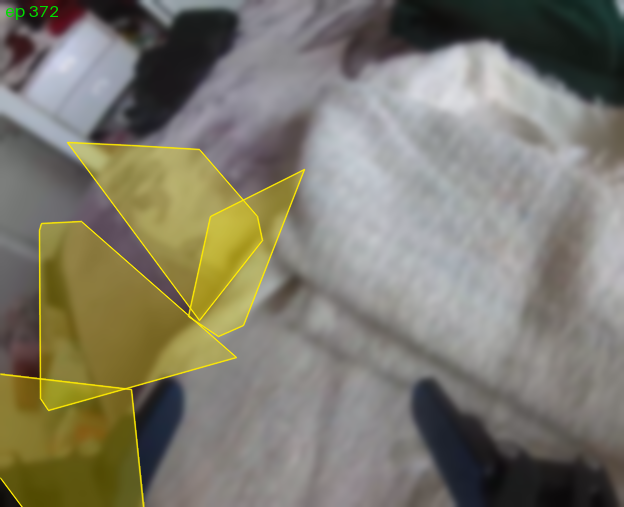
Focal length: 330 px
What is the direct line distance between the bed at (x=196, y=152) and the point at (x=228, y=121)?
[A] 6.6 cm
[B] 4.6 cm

A

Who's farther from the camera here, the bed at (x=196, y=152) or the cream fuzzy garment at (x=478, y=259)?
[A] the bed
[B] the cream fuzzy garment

A

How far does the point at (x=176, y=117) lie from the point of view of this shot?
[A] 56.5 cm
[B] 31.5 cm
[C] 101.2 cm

A

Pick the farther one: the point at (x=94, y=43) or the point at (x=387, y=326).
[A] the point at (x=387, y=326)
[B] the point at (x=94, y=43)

B

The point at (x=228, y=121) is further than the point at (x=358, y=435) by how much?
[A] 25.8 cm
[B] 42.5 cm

A

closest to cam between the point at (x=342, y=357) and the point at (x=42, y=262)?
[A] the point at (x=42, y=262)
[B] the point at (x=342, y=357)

B

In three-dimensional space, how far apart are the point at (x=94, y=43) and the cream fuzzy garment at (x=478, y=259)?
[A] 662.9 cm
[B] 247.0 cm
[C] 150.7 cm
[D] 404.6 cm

C

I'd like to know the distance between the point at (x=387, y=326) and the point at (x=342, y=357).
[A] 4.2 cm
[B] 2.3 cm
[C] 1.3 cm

A

